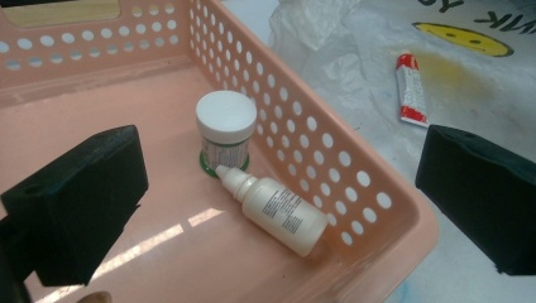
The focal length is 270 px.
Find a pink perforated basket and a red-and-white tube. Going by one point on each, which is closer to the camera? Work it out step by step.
Pink perforated basket: at (95, 70), depth ~ 26.0 cm
Red-and-white tube: at (411, 89), depth ~ 30.7 cm
Compare the depths: 26.0 < 30.7
Closer: pink perforated basket
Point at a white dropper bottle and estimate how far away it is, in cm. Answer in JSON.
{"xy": [278, 211], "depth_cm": 16.8}
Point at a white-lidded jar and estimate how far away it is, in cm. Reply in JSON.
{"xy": [225, 124], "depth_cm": 17.4}
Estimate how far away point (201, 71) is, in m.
0.28
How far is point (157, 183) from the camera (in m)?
0.20
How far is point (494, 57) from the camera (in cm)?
40.5
